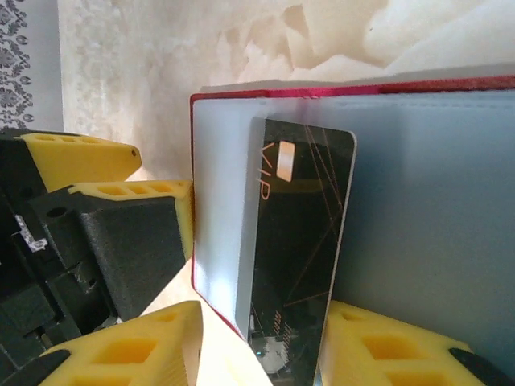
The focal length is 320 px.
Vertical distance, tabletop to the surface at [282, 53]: 0.0 cm
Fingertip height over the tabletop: 2.6 cm
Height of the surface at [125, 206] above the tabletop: 4.7 cm
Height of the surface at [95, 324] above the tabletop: 5.7 cm
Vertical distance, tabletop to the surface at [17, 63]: 5.0 cm
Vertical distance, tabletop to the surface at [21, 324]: 8.2 cm
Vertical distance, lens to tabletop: 8.1 cm
